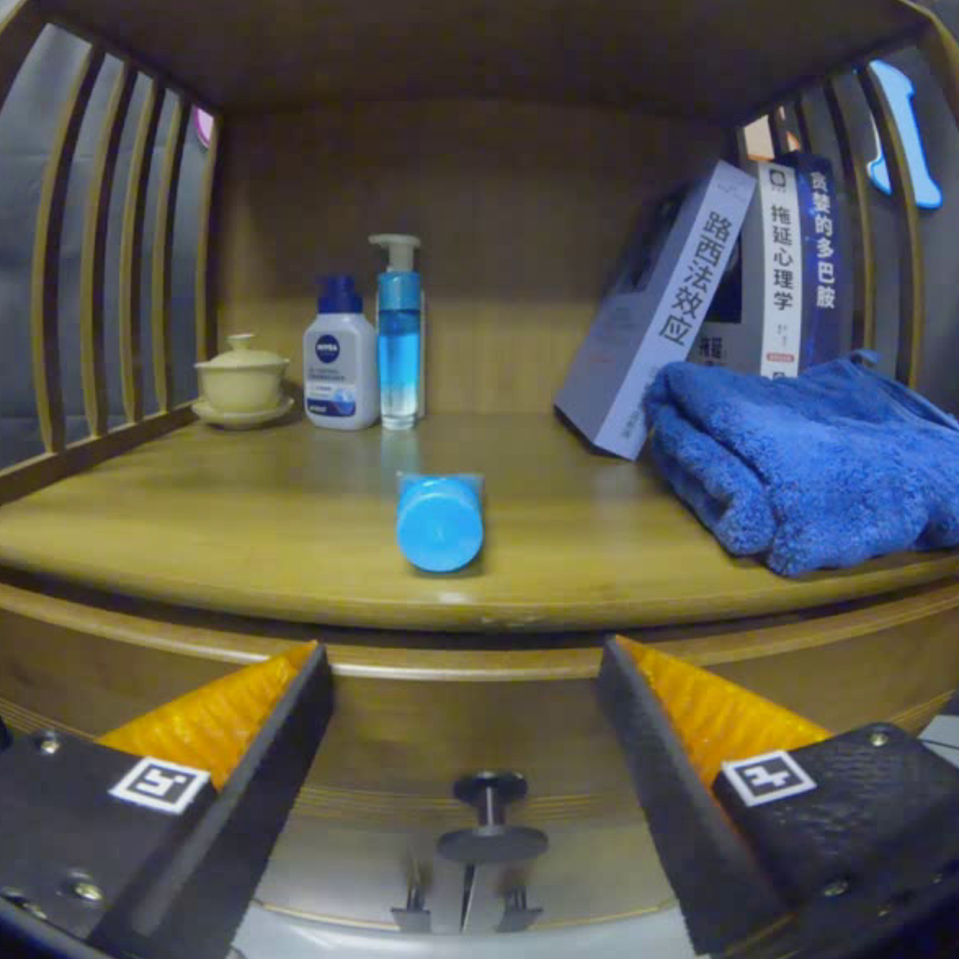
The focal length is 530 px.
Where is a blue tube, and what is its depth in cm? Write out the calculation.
Location: (440, 520)
Endpoints: (396, 524), (484, 524)
Size in the image = 484 - 396 = 88 px
Real size ~ 3.0 cm
Distance from the camera = focal length * real size / size in the image = 530 * 3.0 / 88 = 18.1 cm
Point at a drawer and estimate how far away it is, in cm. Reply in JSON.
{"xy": [459, 706], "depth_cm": 14.1}
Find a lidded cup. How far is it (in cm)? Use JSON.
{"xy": [244, 379], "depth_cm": 40.6}
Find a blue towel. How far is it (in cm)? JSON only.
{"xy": [827, 463], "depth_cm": 17.2}
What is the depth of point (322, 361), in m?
0.418
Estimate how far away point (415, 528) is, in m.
0.181
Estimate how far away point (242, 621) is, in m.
0.167
